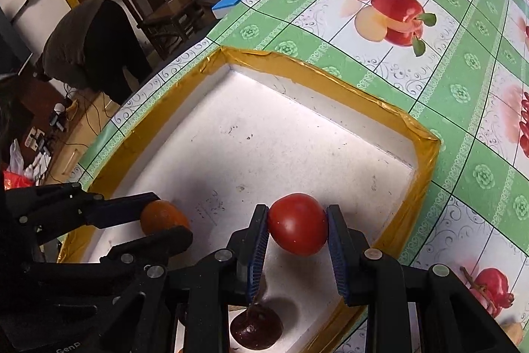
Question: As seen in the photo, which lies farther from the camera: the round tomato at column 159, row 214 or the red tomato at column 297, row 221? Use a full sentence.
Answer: In terms of distance to the camera, between the round tomato at column 159, row 214 and the red tomato at column 297, row 221 the larger belongs to the round tomato.

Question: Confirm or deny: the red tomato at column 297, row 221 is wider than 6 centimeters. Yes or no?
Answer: no

